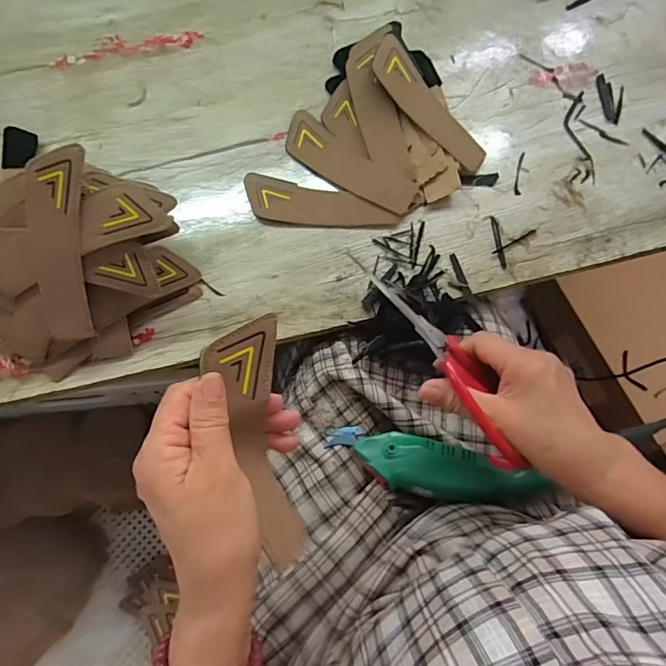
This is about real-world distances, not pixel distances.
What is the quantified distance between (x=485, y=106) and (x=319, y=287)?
0.275 meters

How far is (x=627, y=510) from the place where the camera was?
0.946 feet

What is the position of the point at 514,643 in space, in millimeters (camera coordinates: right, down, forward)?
(73, 124, 186)

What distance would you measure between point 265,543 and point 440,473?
0.181m

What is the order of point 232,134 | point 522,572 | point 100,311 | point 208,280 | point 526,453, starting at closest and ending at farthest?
point 522,572 → point 526,453 → point 100,311 → point 208,280 → point 232,134

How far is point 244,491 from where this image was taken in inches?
9.52

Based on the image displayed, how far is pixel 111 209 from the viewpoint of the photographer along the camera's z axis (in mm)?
376

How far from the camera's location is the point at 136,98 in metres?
0.514

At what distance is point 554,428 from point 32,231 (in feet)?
1.370

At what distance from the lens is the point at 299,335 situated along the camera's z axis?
436 millimetres

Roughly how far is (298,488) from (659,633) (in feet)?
0.914

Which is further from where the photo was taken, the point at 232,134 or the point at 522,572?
the point at 232,134

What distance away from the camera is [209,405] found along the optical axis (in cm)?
25.8

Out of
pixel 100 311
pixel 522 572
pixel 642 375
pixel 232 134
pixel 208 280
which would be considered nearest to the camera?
pixel 522 572

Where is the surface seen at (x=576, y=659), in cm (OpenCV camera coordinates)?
(9.3, 12.5, 17.8)

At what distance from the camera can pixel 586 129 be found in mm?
494

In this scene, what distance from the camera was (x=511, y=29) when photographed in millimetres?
530

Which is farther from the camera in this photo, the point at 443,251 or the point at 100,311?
the point at 443,251

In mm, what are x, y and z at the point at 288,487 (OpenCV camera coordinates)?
(-40, 140, 421)

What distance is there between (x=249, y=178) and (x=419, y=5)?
0.980ft

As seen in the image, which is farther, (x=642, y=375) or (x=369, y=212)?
(x=642, y=375)

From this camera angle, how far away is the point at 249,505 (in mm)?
242
